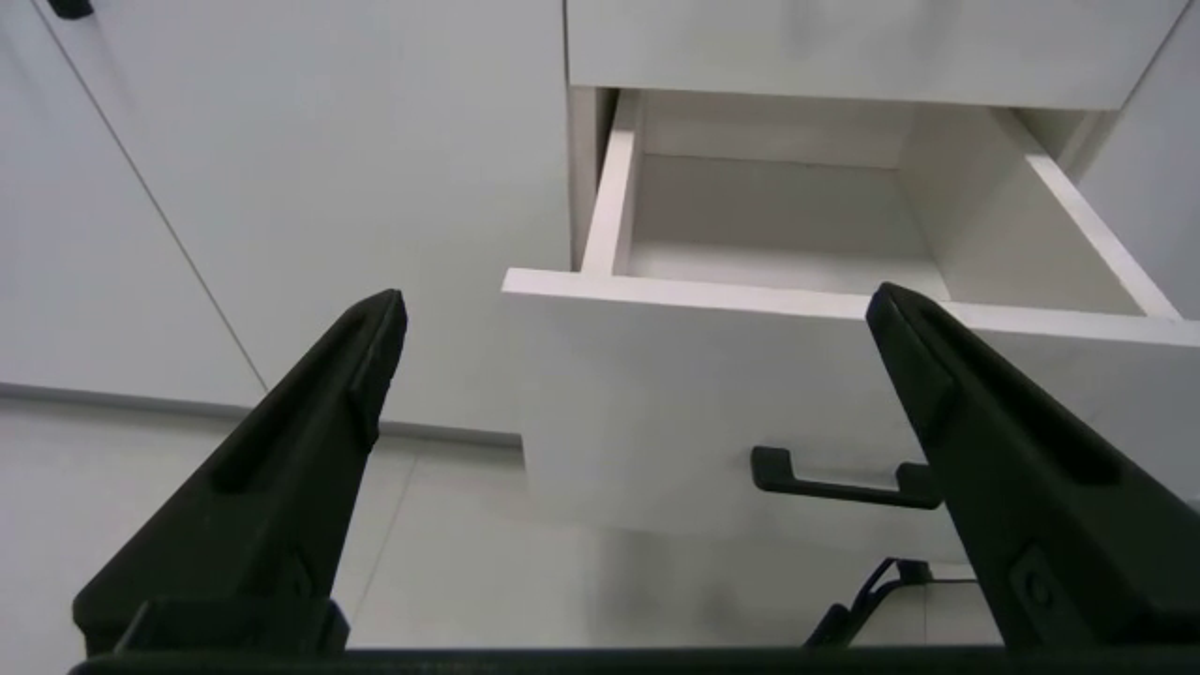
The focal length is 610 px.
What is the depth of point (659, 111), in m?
0.673
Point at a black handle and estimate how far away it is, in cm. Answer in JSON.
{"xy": [919, 495], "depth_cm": 34.3}
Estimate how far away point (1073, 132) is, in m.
0.440
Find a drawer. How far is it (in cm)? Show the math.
Location: (989, 53)
Opposite edges: (569, 54), (1154, 54)
Apparent span = 1154 - 569 = 585 px
Real span ≈ 37.9 cm
Depth = focal length · real span / apparent span = 610 · 37.9 / 585 = 39.5 cm
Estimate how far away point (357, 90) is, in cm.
46.4
